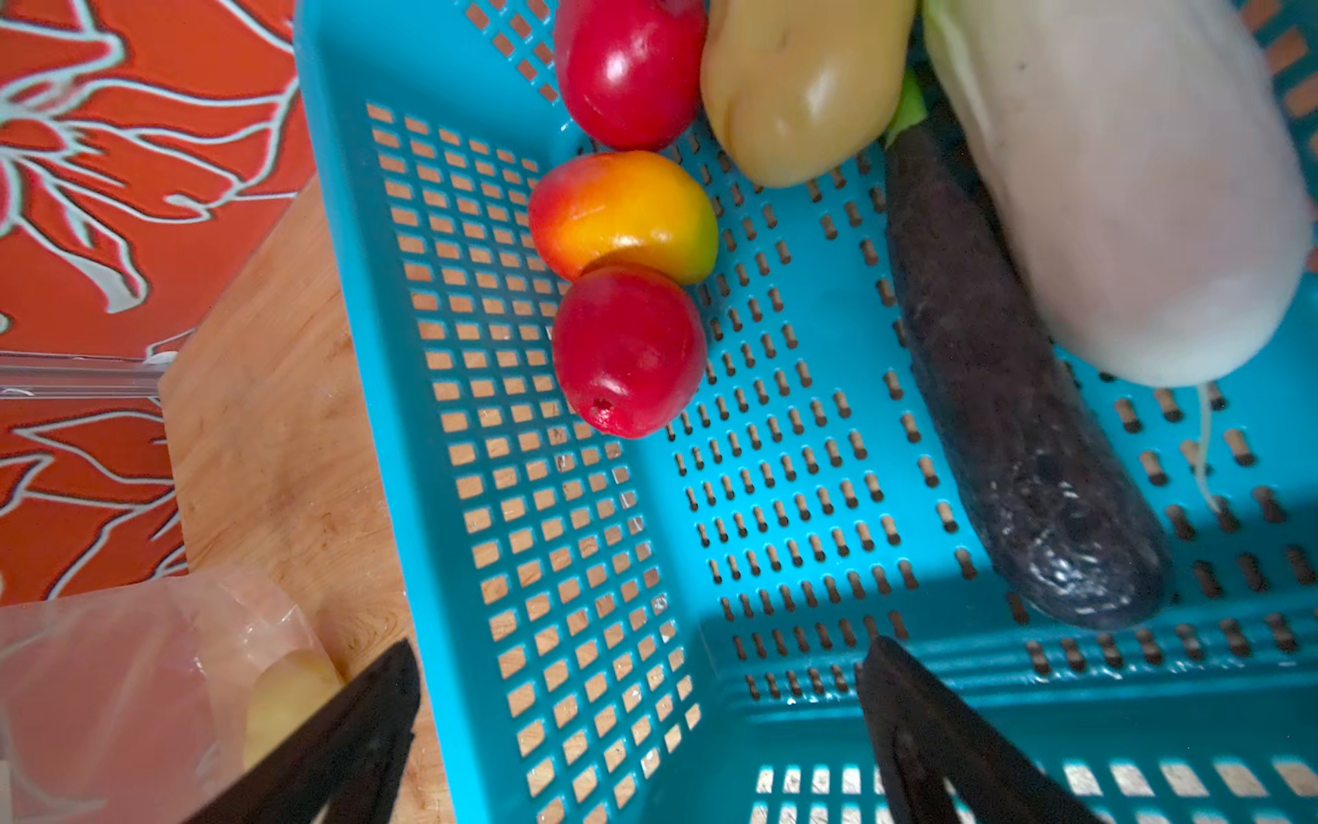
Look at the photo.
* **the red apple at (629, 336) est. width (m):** 0.058
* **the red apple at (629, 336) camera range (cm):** 15.9
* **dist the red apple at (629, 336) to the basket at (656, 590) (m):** 0.103
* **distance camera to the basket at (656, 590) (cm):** 19.5
